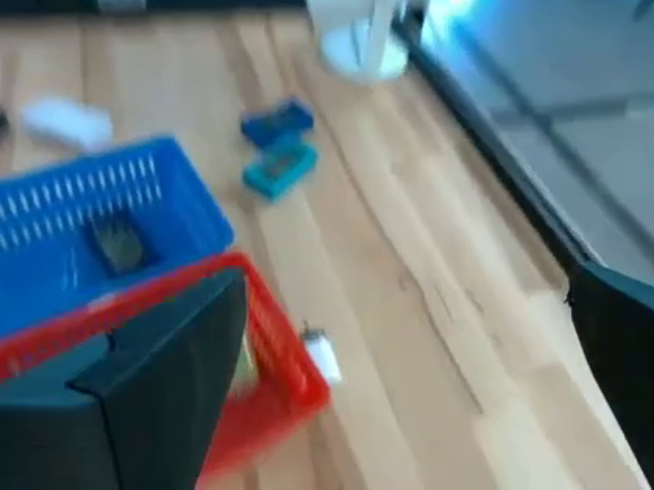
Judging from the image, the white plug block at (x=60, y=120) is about 2.9 inches long.
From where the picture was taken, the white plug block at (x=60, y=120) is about 17.0 inches away.
